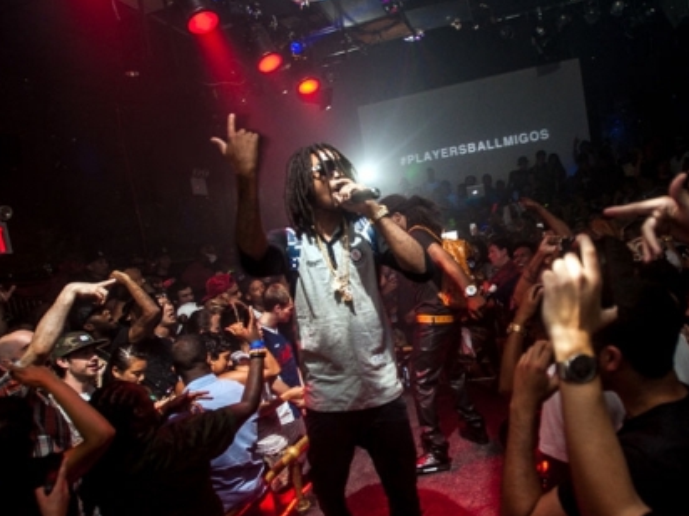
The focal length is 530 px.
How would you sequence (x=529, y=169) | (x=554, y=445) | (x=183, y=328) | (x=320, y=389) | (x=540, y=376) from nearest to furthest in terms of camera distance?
(x=540, y=376) < (x=554, y=445) < (x=320, y=389) < (x=183, y=328) < (x=529, y=169)

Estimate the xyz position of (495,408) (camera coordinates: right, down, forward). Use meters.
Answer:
(1.73, 1.72, 5.81)

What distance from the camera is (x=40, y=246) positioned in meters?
8.74

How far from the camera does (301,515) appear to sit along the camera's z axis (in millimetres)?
4203

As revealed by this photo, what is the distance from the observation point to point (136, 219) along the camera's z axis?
10361 mm

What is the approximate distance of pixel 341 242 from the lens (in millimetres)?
2797

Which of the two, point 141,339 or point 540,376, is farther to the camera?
point 141,339

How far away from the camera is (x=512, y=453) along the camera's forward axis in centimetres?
143

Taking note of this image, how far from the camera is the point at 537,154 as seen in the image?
14263mm

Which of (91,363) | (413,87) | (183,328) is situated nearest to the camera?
(91,363)

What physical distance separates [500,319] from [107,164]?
7.52 m

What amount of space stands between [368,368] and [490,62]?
15.6m

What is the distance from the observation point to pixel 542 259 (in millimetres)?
3367

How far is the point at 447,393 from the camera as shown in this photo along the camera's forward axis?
6.44m

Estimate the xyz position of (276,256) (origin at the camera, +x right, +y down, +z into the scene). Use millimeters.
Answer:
(-330, -4, 2731)

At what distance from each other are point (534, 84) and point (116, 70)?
10.9 meters

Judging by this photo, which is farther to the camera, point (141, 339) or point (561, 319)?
point (141, 339)

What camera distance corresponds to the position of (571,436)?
1133 mm

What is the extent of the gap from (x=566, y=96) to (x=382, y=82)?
19.7ft

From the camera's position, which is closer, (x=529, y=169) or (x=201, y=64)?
(x=201, y=64)

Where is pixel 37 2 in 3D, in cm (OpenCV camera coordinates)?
(-454, -381, 888)

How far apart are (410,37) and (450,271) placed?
11004 millimetres

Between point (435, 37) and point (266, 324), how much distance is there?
13947 mm
